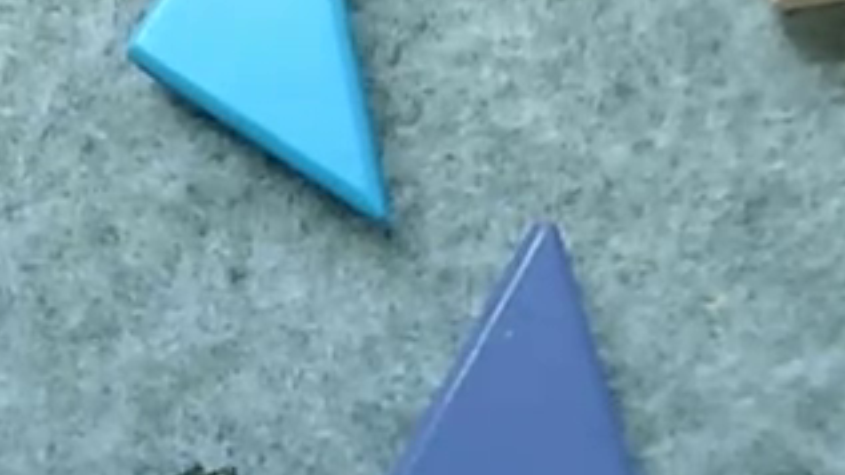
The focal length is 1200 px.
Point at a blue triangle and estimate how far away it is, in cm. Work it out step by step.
Pixel: (243, 36)
Endpoints: (128, 50), (345, 7)
Size in the image = √((345 - 128)² + (50 - 7)²) = 221 px
Actual size ≈ 2.4 cm
Distance from the camera = focal length × actual size / size in the image = 1200 × 2.4 / 221 = 13.0 cm
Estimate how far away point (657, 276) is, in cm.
12.7
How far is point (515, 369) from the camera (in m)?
0.121
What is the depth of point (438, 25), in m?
0.134
